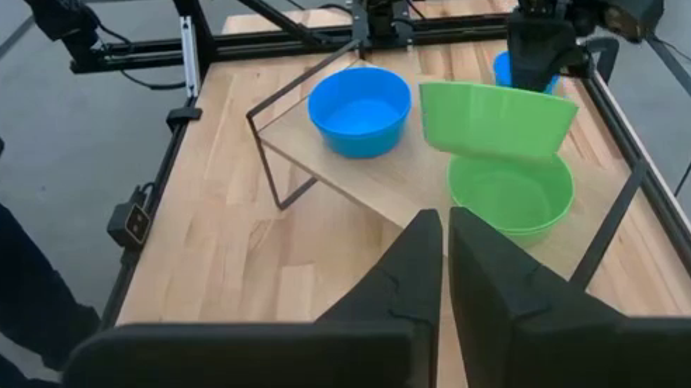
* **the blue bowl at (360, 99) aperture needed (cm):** 11.6
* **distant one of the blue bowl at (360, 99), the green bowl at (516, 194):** blue bowl
